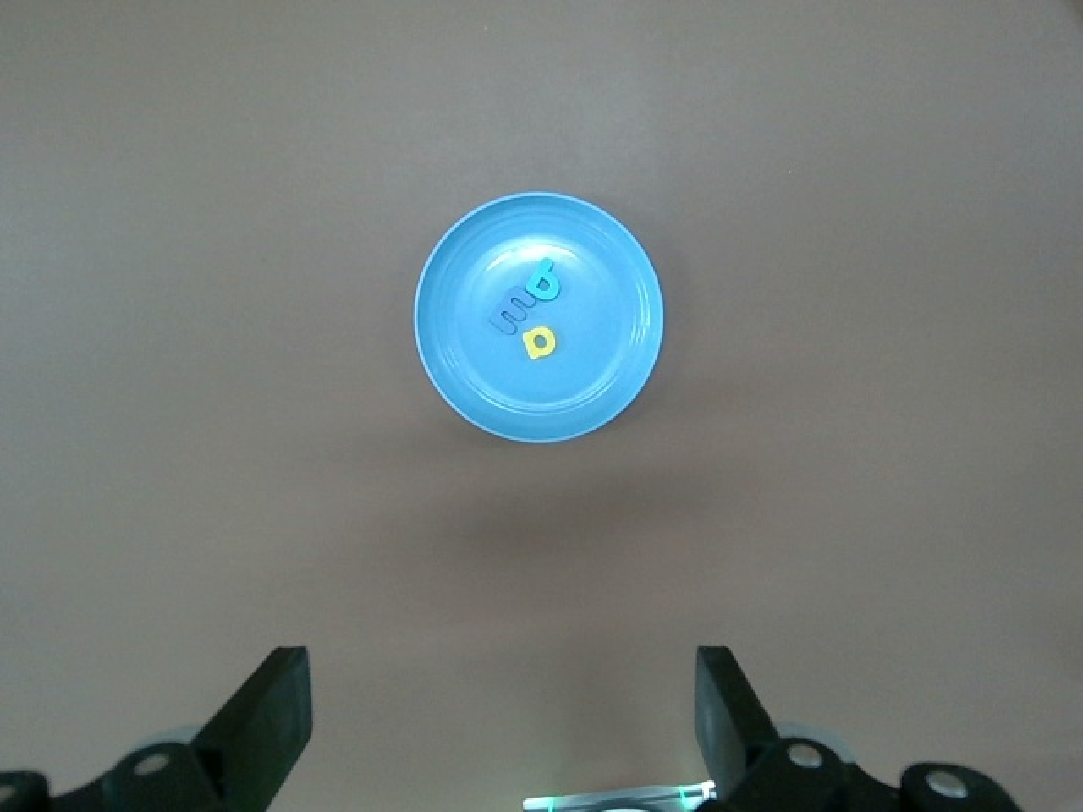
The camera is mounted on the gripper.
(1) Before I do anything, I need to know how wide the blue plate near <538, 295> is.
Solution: Just about 0.196m.
